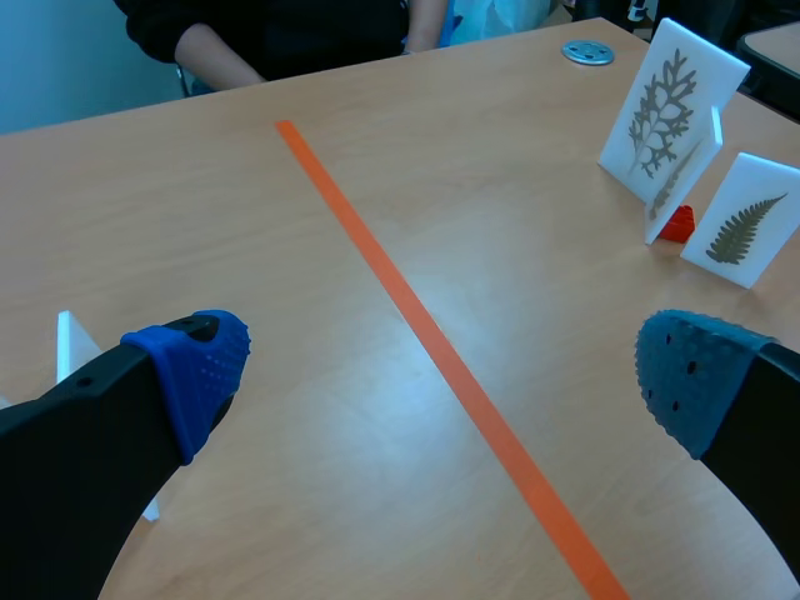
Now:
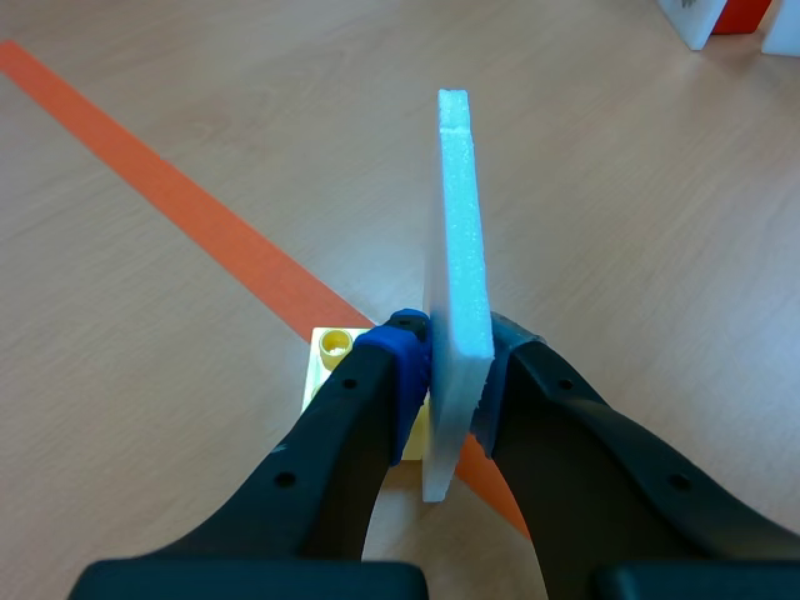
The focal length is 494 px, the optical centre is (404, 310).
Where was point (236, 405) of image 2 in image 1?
[377, 340]
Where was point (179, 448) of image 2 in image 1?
[352, 348]
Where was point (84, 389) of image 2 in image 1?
[317, 315]
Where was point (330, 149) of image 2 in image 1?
[442, 240]
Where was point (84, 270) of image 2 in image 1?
[320, 264]
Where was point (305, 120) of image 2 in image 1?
[434, 220]
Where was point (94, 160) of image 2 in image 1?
[328, 209]
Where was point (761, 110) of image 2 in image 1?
[657, 287]
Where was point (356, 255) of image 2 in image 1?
[440, 296]
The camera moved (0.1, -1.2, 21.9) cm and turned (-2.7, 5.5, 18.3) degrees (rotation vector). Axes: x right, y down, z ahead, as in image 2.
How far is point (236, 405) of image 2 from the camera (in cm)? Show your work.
Same point in image 1: (377, 340)
Lens distortion: small
Corrected for the turn = (377, 340) rotated by (2.7, -5.5, -18.3) degrees = (337, 332)
Shift in x = 337 - 236 = 101 px
Pixels from centre = 337 - 404 = -67 px
Depth = (focal length · move right - pixels from centre · move ahead) / shift = (494 · 0.1 - (-67) · 21.9) / 101 = (49.4 - (-1467.3)) / 101 = 1516.7 / 101 = 15.0 cm
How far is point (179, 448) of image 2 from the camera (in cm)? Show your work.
Same point in image 1: (352, 348)
Lens distortion: small
Corrected for the turn = (352, 348) rotated by (2.7, -5.5, -18.3) degrees = (316, 347)
Shift in x = 316 - 179 = 137 px
Pixels from centre = 316 - 404 = -88 px
Depth = (focal length · move right - pixels from centre · move ahead) / shift = (494 · 0.1 - (-88) · 21.9) / 137 = (49.4 - (-1927.2)) / 137 = 1976.6 / 137 = 14.4 cm
